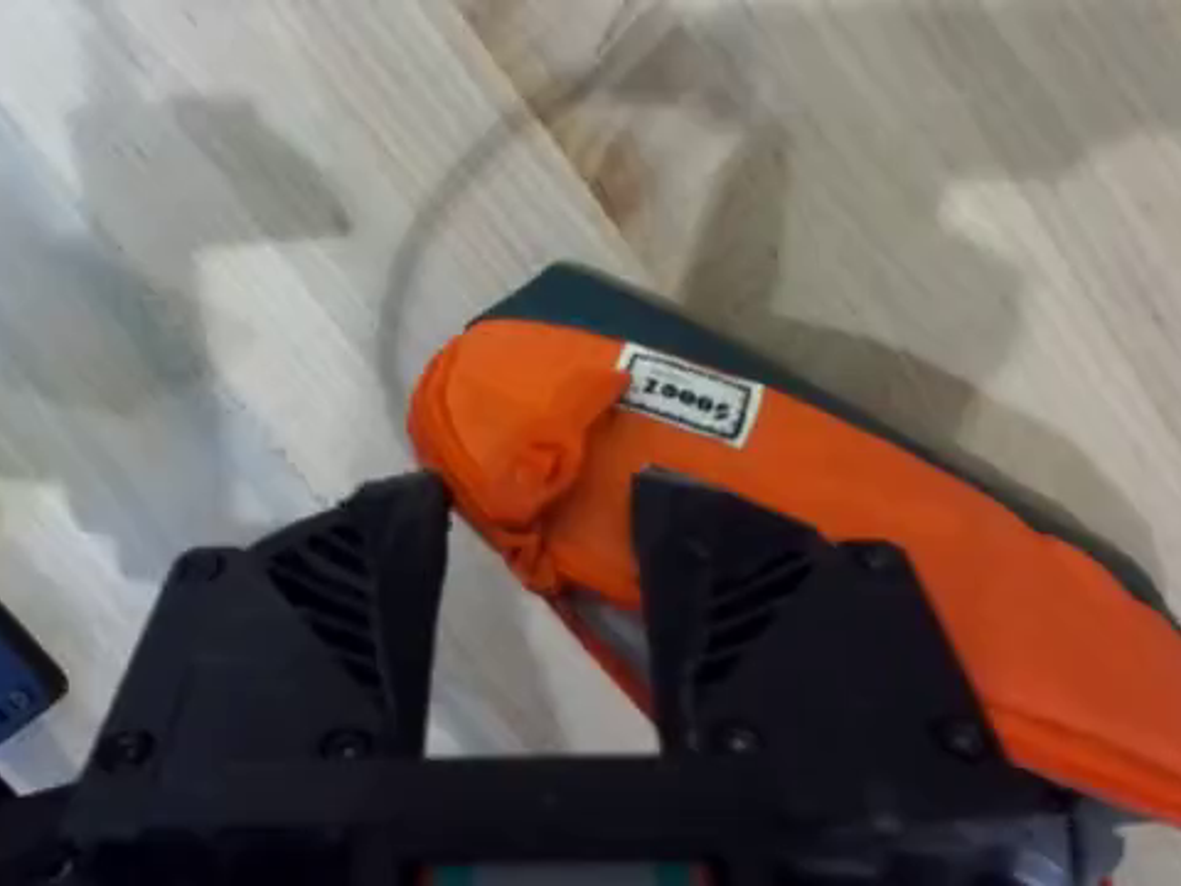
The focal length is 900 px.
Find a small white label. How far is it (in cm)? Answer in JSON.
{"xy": [687, 395], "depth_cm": 23.1}
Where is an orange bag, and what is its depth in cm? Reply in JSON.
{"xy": [584, 390], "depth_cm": 22.7}
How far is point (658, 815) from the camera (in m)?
0.100
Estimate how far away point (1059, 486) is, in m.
0.257
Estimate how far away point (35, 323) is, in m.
0.314
